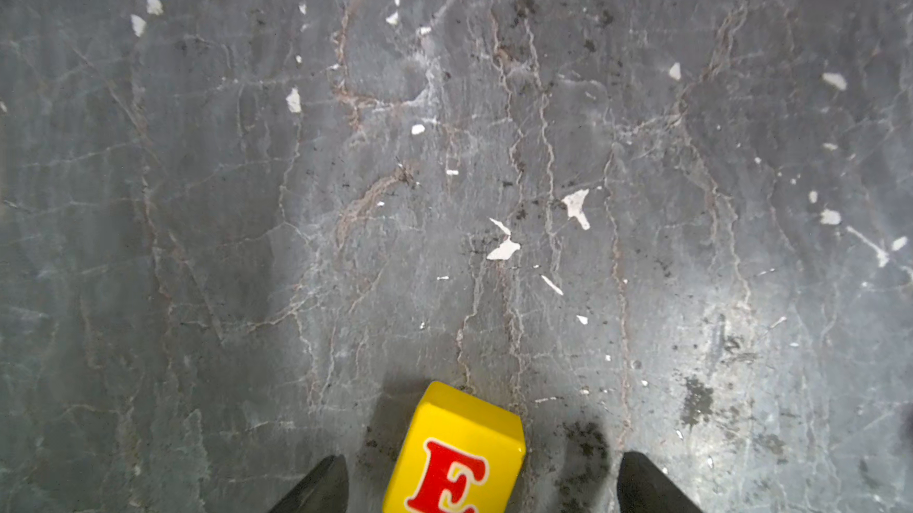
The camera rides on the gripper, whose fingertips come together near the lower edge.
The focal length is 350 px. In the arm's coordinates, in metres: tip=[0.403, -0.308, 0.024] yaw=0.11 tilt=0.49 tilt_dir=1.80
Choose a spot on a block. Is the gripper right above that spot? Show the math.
Block: at (458, 466)
Going straight down, the gripper lands at: (483, 480)
Gap right in the picture ~ -0.006 m
Gap up in the picture ~ 0.010 m
Picture right, in the arm's axes = (cos(yaw), sin(yaw)) = (cos(0.11), sin(0.11)) = (0.994, 0.110)
Picture up, in the arm's axes = (-sin(yaw), cos(yaw)) = (-0.110, 0.994)
Move = gap right * picture right + gap up * picture up = -0.006 * (0.994, 0.110) + 0.010 * (-0.110, 0.994) = (-0.007, 0.009) m
Target = tip + move = (0.403, -0.308) + (-0.007, 0.009) = (0.396, -0.299) m
Distance to move = sqrt((-0.007)**2 + 0.009**2) = 0.011 m
Lined up (within 0.02 m)? 0.011 < 0.02, so yes
